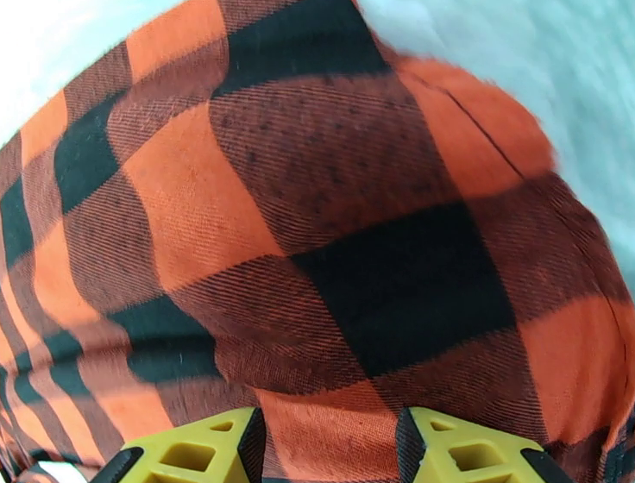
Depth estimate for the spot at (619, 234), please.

6.7 cm.

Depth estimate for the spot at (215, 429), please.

7.5 cm.

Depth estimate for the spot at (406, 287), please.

8.6 cm.

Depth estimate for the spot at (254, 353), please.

10.1 cm.

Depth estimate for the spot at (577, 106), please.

6.7 cm.

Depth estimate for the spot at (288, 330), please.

9.6 cm.

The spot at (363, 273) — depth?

8.9 cm.

